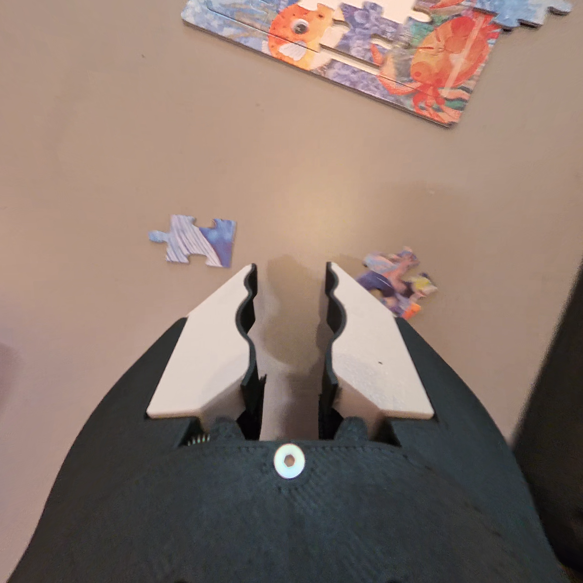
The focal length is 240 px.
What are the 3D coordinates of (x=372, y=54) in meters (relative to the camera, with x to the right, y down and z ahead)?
(0.057, -0.167, 0.172)

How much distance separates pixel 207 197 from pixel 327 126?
0.325ft

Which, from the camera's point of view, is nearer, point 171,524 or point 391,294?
point 171,524

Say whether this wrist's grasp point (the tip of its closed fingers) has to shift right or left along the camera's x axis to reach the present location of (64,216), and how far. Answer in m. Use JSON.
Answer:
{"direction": "left", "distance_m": 0.168}

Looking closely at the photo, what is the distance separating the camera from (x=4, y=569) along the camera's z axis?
0.169 meters

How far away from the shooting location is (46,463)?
17.2cm

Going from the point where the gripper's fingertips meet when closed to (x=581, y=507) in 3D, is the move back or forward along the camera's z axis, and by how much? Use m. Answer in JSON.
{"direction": "back", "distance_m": 0.018}

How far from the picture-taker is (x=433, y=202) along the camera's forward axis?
0.542 ft

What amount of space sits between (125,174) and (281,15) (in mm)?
163

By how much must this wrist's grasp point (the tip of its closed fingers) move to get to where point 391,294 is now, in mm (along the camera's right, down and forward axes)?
(67, 18, 12)

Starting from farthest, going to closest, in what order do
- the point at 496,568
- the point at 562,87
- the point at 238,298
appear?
the point at 562,87 → the point at 238,298 → the point at 496,568

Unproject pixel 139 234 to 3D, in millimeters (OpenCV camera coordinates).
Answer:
(-110, -41, 177)

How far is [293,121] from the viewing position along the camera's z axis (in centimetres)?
17.5

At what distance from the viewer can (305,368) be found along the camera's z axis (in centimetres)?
16.5

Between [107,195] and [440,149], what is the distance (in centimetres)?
23.9

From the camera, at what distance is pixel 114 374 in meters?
0.172

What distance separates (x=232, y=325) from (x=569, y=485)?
0.669 feet

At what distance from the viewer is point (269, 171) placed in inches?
6.84

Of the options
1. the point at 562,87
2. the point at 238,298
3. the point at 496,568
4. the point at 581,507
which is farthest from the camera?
the point at 562,87

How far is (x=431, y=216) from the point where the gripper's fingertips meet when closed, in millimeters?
101

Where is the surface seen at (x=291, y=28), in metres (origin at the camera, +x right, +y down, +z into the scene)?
(0.000, -0.191, 0.178)

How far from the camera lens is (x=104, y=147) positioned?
0.183 metres

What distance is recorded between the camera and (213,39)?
18.2cm

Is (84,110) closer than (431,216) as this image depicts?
No

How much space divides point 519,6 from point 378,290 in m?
0.214

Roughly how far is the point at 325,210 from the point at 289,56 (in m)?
0.116
